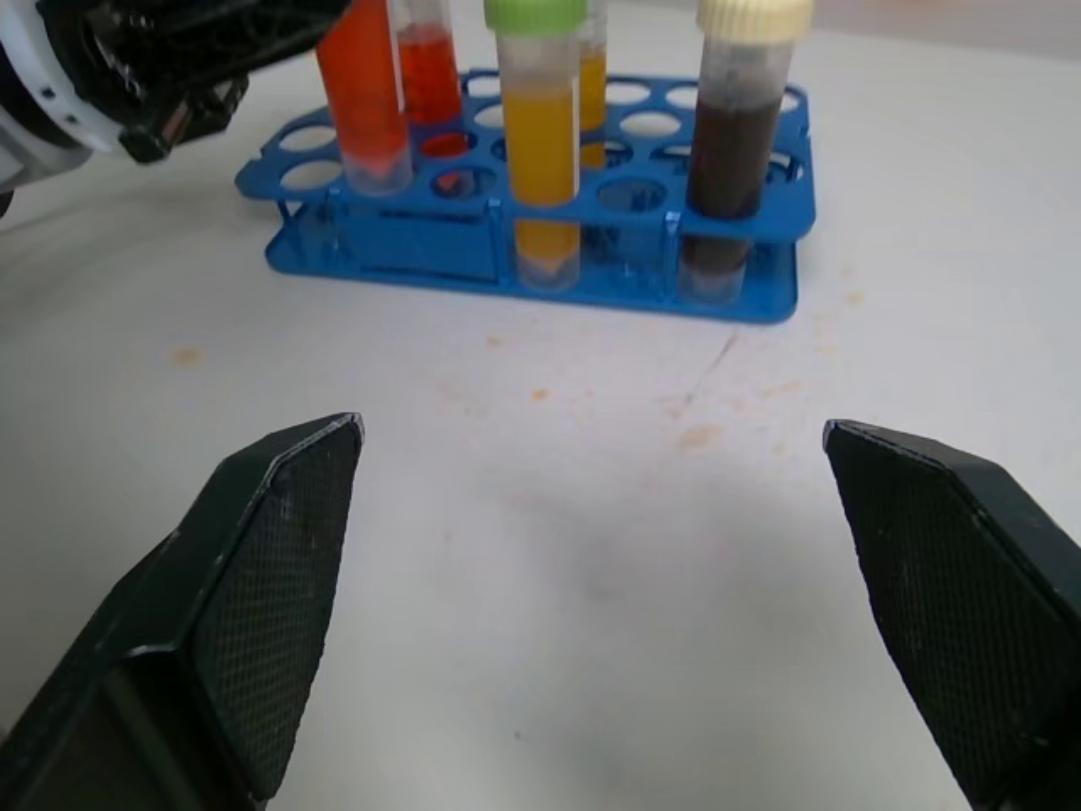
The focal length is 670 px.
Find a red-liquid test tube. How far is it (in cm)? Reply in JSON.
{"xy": [358, 54], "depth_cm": 23.4}
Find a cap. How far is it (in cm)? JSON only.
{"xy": [779, 29], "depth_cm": 19.9}
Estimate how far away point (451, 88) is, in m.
0.310
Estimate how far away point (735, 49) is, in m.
0.207
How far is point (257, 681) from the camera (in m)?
0.065
